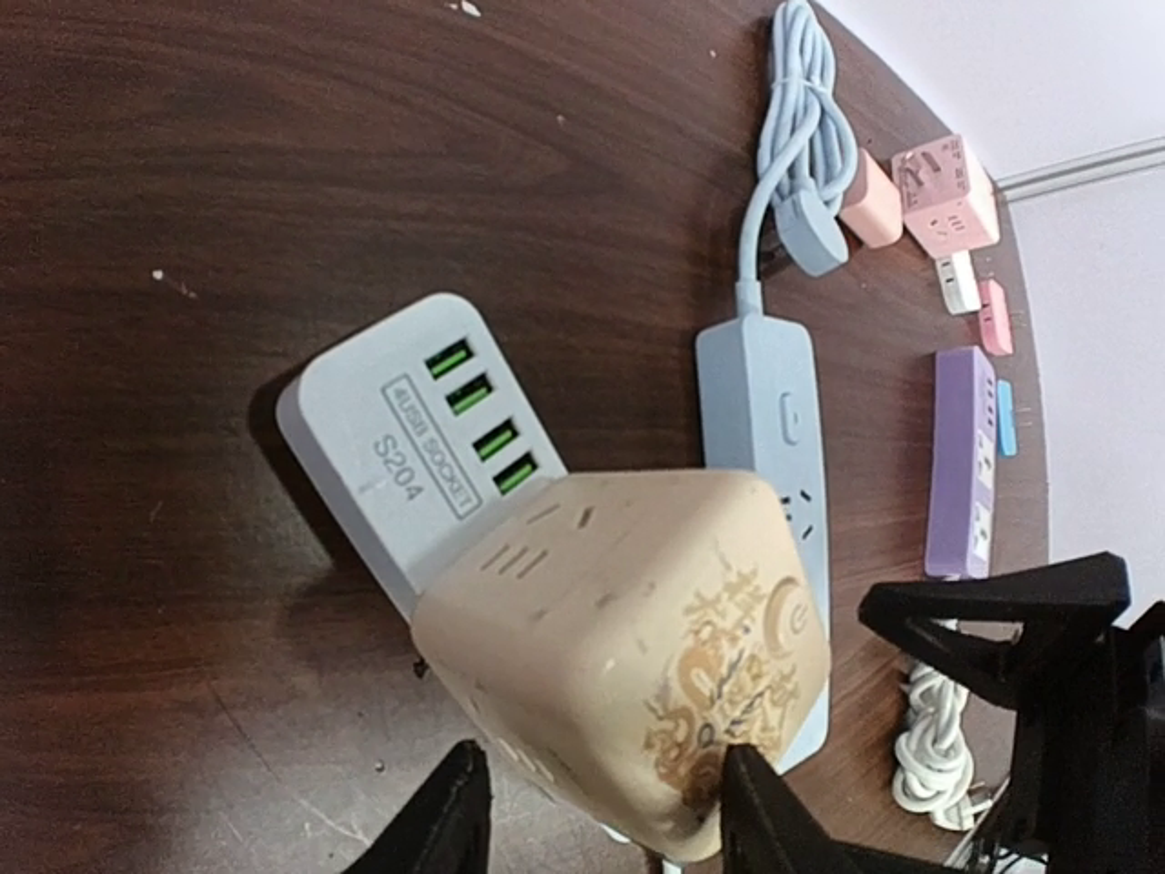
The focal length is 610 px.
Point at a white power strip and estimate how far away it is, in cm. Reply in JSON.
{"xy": [410, 423], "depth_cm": 12.8}
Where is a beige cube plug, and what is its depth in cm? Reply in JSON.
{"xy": [628, 629], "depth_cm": 8.2}
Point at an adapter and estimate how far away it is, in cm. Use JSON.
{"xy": [960, 474], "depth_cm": 34.7}
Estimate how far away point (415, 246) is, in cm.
16.3
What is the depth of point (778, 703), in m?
0.103
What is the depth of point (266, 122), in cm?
13.5
